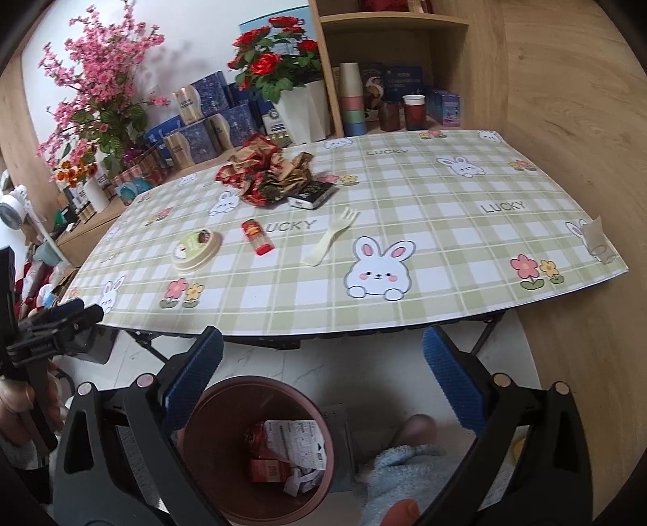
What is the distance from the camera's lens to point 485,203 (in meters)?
0.324

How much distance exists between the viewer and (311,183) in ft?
1.356

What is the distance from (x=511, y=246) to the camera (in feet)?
0.841

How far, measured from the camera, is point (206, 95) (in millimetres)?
706

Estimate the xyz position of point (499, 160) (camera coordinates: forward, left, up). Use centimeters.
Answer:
(42.3, -39.1, 22.1)

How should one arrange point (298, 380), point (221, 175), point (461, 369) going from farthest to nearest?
point (298, 380), point (221, 175), point (461, 369)

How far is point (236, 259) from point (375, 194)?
0.237 m

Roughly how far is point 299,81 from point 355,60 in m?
0.395

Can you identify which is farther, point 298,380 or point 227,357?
point 227,357

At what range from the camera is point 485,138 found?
1.703 feet

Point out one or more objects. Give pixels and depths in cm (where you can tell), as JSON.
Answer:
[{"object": "fuzzy slipper", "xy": [404, 474]}, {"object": "small dark box", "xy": [313, 194], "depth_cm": 38.7}, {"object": "red tube", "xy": [257, 237], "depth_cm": 35.3}, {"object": "round lid", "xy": [197, 249], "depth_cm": 34.3}, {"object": "crumpled red-and-brown wrapper", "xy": [265, 174], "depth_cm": 38.4}, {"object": "pale plastic fork", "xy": [326, 240], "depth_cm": 32.5}]

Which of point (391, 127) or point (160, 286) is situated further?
point (391, 127)

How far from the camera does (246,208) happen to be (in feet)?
1.419

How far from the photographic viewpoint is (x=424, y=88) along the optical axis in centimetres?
73.7

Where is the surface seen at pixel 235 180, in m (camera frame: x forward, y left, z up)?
(0.395, 0.153, 0.135)

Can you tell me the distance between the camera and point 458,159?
442 millimetres

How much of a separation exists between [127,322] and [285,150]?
55.8 centimetres

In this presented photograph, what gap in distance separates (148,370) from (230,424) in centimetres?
64.9
